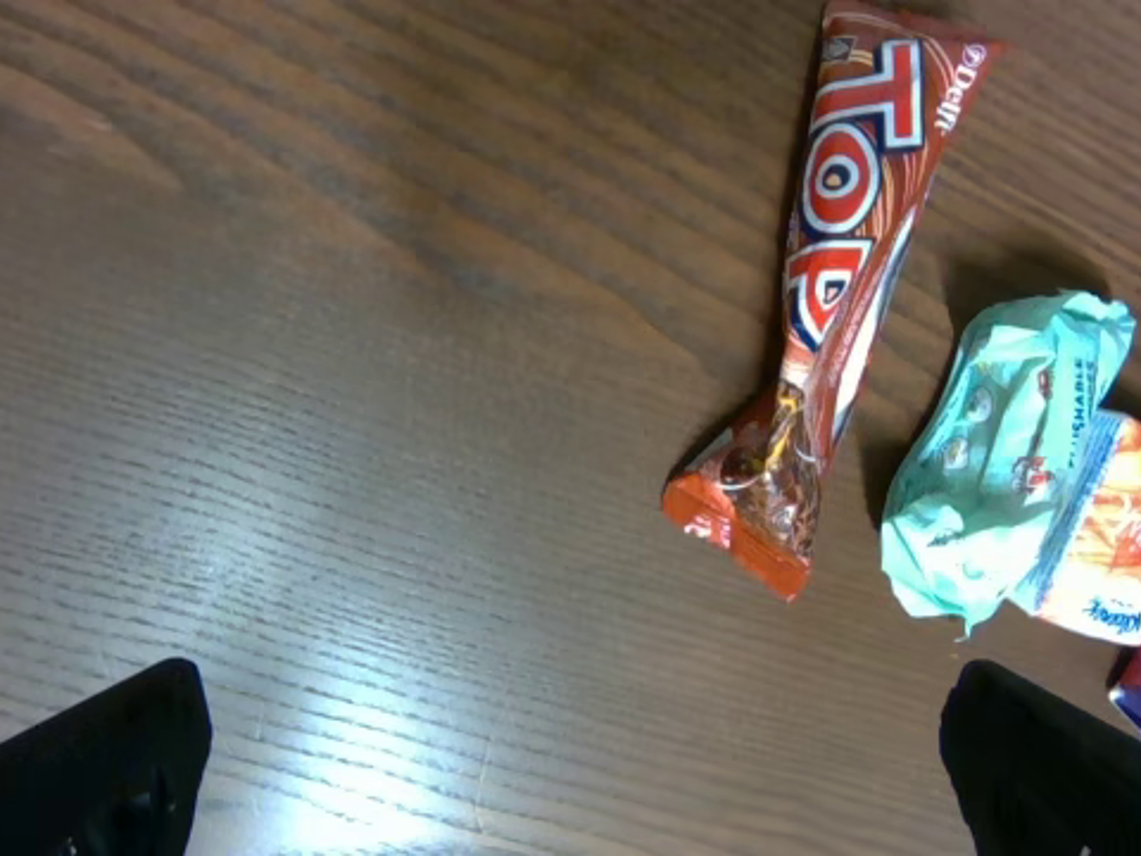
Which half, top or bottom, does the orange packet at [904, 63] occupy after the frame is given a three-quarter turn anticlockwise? Bottom
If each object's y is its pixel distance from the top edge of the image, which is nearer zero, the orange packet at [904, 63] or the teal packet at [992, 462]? The orange packet
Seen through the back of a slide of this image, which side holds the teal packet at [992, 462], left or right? Left
